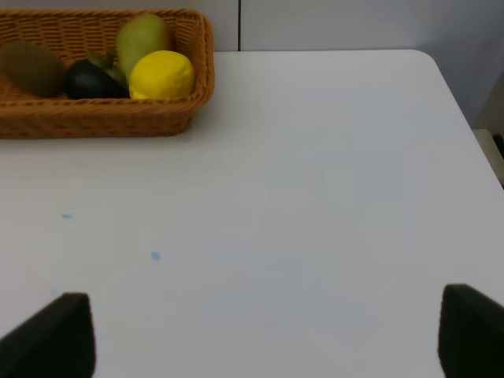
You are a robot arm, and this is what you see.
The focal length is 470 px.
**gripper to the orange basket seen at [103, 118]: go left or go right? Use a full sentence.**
Relative to my fingers, the orange basket seen at [103, 118] is on my left.

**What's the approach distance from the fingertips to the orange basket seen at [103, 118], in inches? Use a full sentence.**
Measured along the approach axis, the fingertips are short of the orange basket seen at [103, 118] by 15.4 inches.

